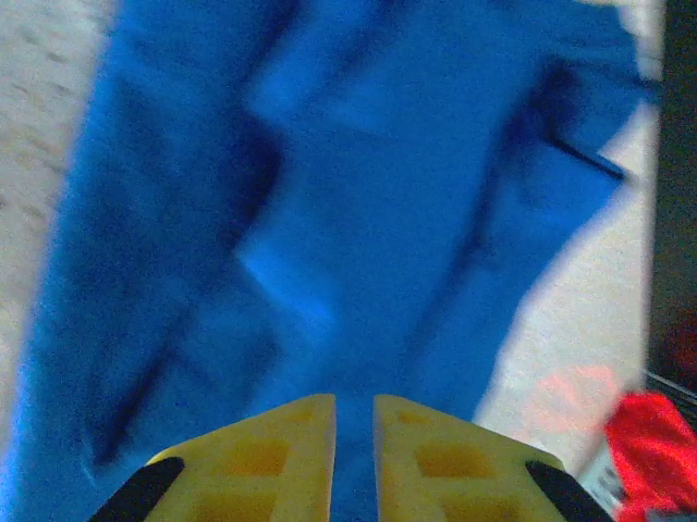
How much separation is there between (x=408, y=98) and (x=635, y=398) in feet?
1.684

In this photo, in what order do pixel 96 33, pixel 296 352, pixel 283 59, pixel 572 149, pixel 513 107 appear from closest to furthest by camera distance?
pixel 96 33 → pixel 283 59 → pixel 296 352 → pixel 513 107 → pixel 572 149

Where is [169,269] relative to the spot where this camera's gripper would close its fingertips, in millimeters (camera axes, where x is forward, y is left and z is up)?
(24, 51, 32)

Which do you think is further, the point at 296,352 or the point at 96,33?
the point at 296,352

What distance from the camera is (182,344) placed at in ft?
0.418

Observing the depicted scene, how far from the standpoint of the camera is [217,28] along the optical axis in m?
0.099

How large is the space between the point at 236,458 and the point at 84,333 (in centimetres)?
6.4

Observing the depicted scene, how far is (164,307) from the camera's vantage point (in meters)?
0.120

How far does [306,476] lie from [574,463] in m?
0.520

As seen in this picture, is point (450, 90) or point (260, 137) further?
point (450, 90)

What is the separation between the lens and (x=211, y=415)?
143 millimetres

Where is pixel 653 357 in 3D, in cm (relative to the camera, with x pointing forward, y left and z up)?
(47.0, -34.3, -10.9)

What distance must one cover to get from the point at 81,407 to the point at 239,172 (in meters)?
0.078

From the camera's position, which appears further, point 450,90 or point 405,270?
point 405,270

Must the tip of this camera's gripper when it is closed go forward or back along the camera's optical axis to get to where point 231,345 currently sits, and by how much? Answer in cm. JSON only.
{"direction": "forward", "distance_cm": 4.5}

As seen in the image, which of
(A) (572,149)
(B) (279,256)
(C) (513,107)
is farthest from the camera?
(A) (572,149)

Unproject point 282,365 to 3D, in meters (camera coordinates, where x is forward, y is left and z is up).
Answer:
(0.154, 0.024, -0.038)

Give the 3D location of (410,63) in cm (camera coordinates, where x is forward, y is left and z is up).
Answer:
(13.7, -2.0, 6.4)

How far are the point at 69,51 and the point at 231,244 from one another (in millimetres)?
59

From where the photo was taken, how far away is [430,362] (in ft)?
0.699

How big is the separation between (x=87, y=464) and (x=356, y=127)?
0.129 m

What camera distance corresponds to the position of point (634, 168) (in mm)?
277

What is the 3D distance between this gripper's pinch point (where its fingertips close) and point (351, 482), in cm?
13.8

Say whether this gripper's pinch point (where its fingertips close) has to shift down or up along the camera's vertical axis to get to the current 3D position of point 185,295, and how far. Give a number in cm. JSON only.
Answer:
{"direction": "up", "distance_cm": 2.4}

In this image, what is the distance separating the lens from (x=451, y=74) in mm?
149

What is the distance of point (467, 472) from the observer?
7.0 centimetres

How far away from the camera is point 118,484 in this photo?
0.132m
